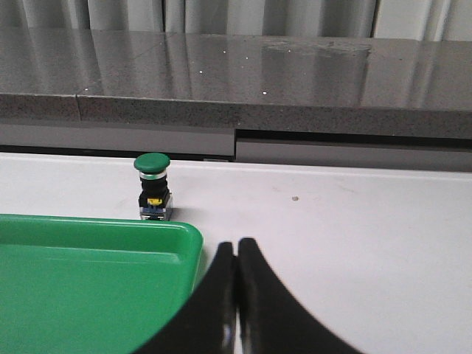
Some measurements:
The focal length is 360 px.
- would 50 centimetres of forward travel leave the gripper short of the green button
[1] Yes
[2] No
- 2
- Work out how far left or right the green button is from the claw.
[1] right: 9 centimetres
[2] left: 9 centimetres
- 2
